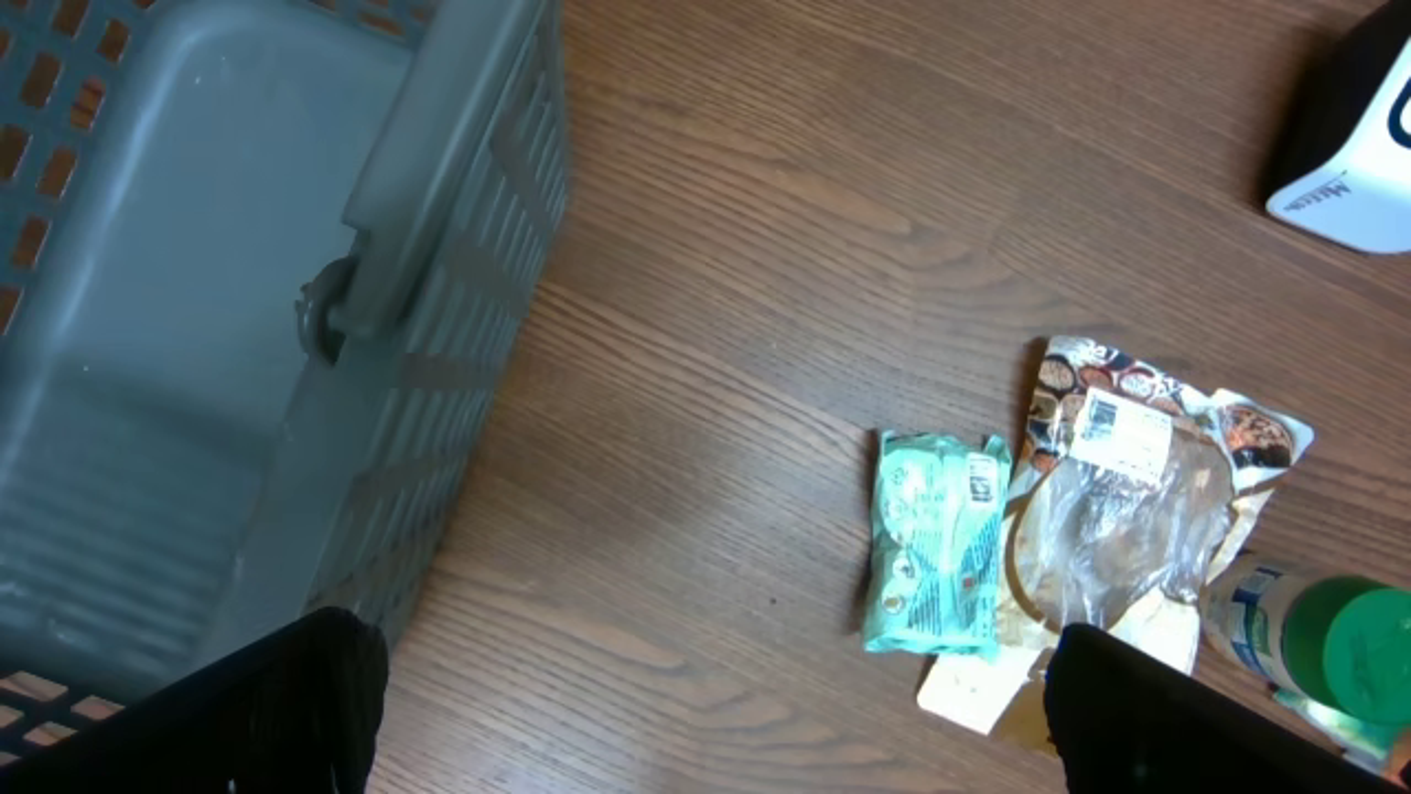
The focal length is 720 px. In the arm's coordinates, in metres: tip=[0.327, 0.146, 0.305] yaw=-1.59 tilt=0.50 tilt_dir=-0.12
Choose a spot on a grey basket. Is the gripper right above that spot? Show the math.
Grey basket: at (252, 140)
Going straight down, the gripper lands at: (673, 480)
Gap right in the picture: about -0.229 m
Gap up in the picture: about 0.182 m
Picture right, in the arm's axes = (cos(yaw), sin(yaw)) = (cos(-1.59), sin(-1.59)) = (-0.019, -1.000)
Picture up, in the arm's axes = (-sin(yaw), cos(yaw)) = (1.000, -0.019)
Move = gap right * picture right + gap up * picture up = -0.229 * (-0.019, -1.000) + 0.182 * (1.000, -0.019) = (0.186, 0.226) m
Target = tip + move = (0.327, 0.146) + (0.186, 0.226) = (0.513, 0.372) m
Distance to move = sqrt(0.186^2 + 0.226^2) = 0.293 m
Lined up (within 0.02 m)? 0.293 >= 0.02, so no
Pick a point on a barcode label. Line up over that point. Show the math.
Barcode label: at (1125, 428)
Going straight down, the gripper lands at: (673, 480)
Gap right in the picture: about 0.242 m
Gap up in the picture: about 0.033 m
Picture right, in the arm's axes = (cos(yaw), sin(yaw)) = (cos(-1.59), sin(-1.59)) = (-0.019, -1.000)
Picture up, in the arm's axes = (-sin(yaw), cos(yaw)) = (1.000, -0.019)
Move = gap right * picture right + gap up * picture up = 0.242 * (-0.019, -1.000) + 0.033 * (1.000, -0.019) = (0.028, -0.243) m
Target = tip + move = (0.327, 0.146) + (0.028, -0.243) = (0.355, -0.097) m
Distance to move = sqrt(0.028^2 + (-0.243)^2) = 0.245 m
Already lined up (within 0.02 m)? 0.245 >= 0.02, so no
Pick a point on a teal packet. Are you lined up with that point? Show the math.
Teal packet: at (942, 477)
Going straight down, the gripper lands at: (673, 480)
Gap right in the picture: about 0.146 m
Gap up in the picture: about 0.005 m
Picture right, in the arm's axes = (cos(yaw), sin(yaw)) = (cos(-1.59), sin(-1.59)) = (-0.019, -1.000)
Picture up, in the arm's axes = (-sin(yaw), cos(yaw)) = (1.000, -0.019)
Move = gap right * picture right + gap up * picture up = 0.146 * (-0.019, -1.000) + 0.005 * (1.000, -0.019) = (0.002, -0.146) m
Target = tip + move = (0.327, 0.146) + (0.002, -0.146) = (0.329, 0.000) m
Distance to move = sqrt(0.002^2 + (-0.146)^2) = 0.146 m
Lined up (within 0.02 m)? 0.146 >= 0.02, so no
